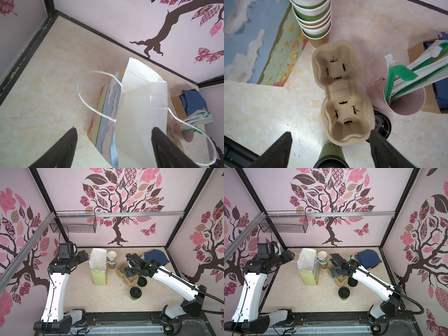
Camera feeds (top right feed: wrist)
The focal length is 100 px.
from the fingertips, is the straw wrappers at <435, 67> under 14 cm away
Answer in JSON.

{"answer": false}

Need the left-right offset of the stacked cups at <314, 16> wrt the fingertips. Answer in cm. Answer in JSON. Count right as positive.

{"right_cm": -2.9}

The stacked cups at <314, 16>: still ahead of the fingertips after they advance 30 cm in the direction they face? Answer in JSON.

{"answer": false}

